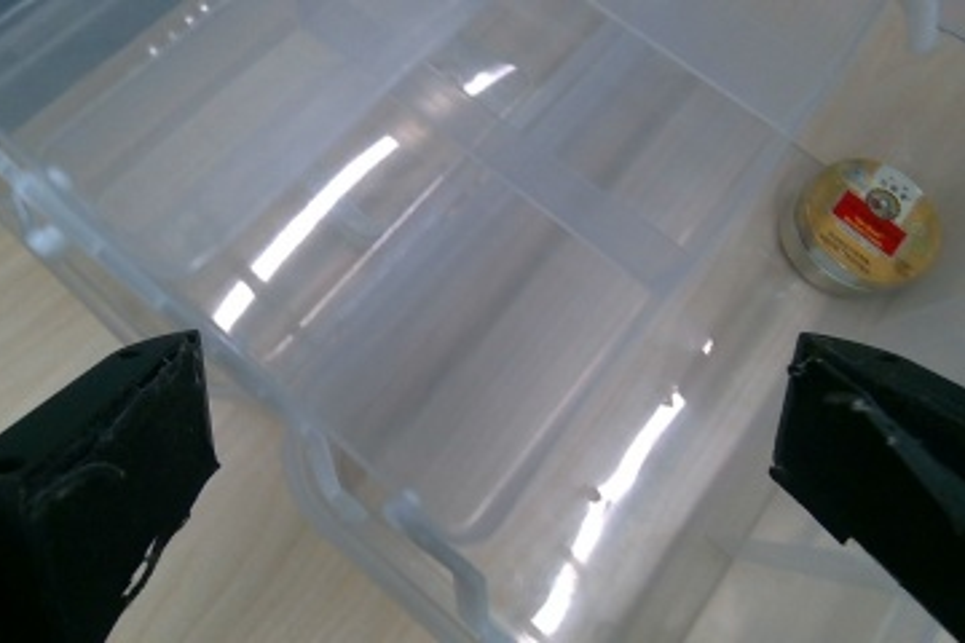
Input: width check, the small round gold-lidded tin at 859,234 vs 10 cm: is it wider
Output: no
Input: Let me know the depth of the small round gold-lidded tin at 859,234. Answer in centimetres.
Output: The camera is 28.6 cm from the small round gold-lidded tin at 859,234.
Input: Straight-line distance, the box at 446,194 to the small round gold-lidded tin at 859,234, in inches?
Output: Just about 8.2 in.
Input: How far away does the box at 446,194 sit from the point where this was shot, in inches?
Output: The camera is 12.3 in from the box at 446,194.
